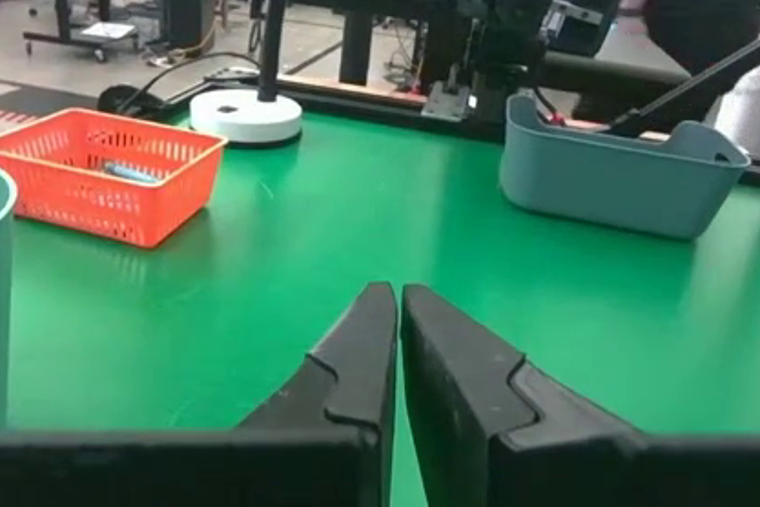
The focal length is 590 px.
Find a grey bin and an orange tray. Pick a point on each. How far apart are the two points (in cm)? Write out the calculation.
Grey bin: pixel (642, 185), depth ≈ 50.6 cm
Orange tray: pixel (59, 146), depth ≈ 49.9 cm
Offset across the image ≈ 50.0 cm
Depth offset = 50.6 - 49.9 = 0.7 cm
Total distance = √(offset across the image² + depth offset²) = √(50.0² + 0.7²) = 50.0 cm
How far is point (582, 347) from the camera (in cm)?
36.8
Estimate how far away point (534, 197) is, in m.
0.536
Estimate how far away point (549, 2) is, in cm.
51.8
